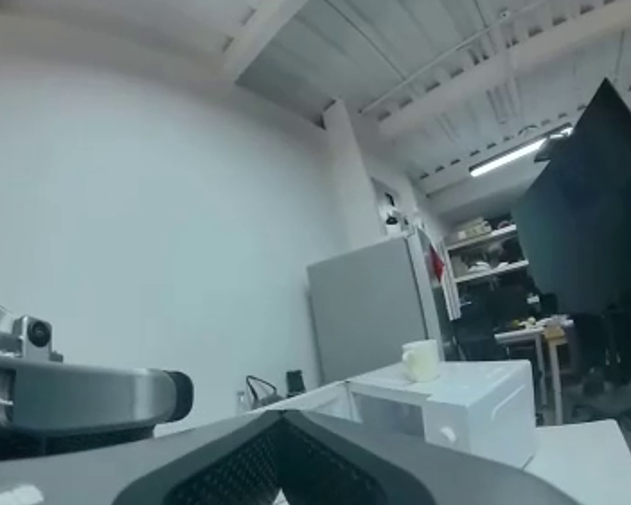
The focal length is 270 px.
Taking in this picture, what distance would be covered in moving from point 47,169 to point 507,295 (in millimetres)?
3731

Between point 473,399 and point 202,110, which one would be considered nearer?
point 473,399

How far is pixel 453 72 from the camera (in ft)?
6.719

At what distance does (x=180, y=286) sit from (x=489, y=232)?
3479 mm

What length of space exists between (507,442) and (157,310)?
1103mm

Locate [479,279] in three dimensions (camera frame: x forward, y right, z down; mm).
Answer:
(3350, 2173, 321)

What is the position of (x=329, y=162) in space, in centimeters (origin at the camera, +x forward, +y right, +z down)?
(212.2, 11.9, -71.1)

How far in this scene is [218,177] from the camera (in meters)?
1.279

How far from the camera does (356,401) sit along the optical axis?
0.770 m

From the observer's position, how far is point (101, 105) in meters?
0.919

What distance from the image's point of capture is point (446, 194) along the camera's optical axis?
3960mm

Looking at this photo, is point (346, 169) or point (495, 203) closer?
point (346, 169)

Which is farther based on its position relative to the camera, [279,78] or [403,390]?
[279,78]

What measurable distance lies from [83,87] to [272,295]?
1.321 meters

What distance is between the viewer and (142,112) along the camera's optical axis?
1.066 meters

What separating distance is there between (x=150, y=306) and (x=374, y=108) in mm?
2453

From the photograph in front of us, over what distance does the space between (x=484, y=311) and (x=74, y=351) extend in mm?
2925

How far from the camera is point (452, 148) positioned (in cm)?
324.2

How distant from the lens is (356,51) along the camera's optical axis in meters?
1.764

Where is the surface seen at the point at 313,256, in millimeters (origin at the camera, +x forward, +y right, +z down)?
(1600, -10, 20)

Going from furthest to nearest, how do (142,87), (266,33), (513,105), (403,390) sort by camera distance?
(513,105), (266,33), (142,87), (403,390)

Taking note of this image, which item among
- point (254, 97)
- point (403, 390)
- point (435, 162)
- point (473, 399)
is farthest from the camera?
point (435, 162)

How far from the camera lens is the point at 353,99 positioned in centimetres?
224.3
